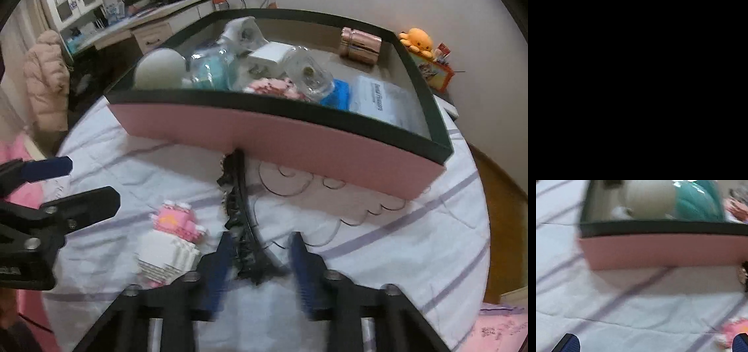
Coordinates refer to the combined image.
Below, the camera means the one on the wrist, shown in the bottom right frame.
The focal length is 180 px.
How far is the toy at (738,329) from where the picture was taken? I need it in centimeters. Roughly 12.1 cm from the viewpoint.
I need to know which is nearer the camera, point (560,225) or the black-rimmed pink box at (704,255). That's the black-rimmed pink box at (704,255).
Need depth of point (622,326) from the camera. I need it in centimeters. Roughly 13.7 cm.
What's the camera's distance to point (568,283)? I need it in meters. Roughly 0.154 m from the viewpoint.
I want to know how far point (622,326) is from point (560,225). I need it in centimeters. About 12.9 cm apart.
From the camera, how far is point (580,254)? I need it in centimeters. I'd estimate 16.9 cm.
